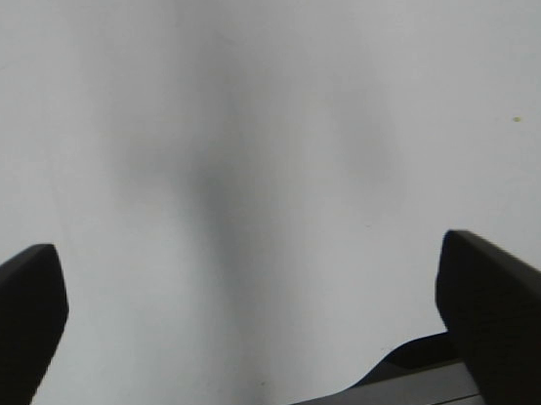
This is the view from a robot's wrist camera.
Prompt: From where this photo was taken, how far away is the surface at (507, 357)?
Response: Its depth is about 9.9 cm.

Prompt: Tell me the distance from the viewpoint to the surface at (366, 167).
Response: Close to 28.4 cm.

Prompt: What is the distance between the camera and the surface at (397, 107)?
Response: Maybe 28.2 cm.

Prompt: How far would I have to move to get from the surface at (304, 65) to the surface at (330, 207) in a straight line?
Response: Just about 8.3 cm.

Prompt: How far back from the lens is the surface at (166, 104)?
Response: Looks like 26.1 cm.

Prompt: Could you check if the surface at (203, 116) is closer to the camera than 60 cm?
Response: Yes

